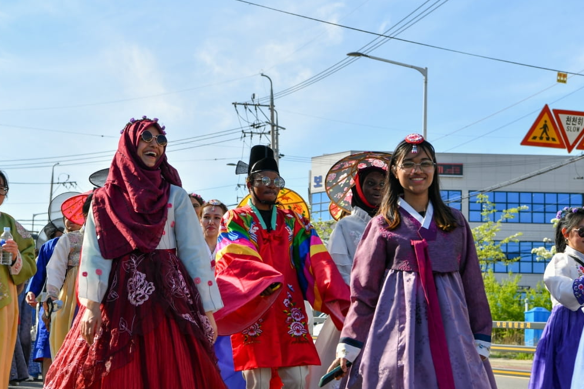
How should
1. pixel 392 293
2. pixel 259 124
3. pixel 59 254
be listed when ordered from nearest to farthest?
pixel 392 293
pixel 59 254
pixel 259 124

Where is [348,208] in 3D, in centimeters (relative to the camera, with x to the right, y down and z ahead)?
(55, 14, 777)

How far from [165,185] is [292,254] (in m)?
1.67

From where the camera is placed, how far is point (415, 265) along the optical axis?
4.26 meters

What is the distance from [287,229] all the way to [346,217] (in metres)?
0.52

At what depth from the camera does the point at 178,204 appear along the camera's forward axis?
15.9ft

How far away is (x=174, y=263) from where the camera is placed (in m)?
4.70

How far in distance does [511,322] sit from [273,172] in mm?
14735

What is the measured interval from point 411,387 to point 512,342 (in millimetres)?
22886

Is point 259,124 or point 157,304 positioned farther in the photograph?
point 259,124

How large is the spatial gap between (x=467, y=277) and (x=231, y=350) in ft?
9.11

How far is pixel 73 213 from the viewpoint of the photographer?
8508 mm

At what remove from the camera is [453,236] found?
14.2 feet

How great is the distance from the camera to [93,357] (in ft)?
14.1

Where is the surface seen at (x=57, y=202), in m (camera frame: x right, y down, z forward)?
(-3.17, 0.11, 10.66)

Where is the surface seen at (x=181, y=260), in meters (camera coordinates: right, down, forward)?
(-0.67, 0.40, 4.79)

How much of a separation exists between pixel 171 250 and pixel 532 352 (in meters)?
16.1

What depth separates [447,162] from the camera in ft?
177

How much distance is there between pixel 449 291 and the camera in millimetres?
4211

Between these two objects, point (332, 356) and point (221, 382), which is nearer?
point (221, 382)

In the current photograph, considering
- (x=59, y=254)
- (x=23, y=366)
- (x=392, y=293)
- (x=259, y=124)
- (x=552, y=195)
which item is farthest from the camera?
(x=552, y=195)

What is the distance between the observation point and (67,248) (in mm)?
8074

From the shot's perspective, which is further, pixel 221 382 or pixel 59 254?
pixel 59 254
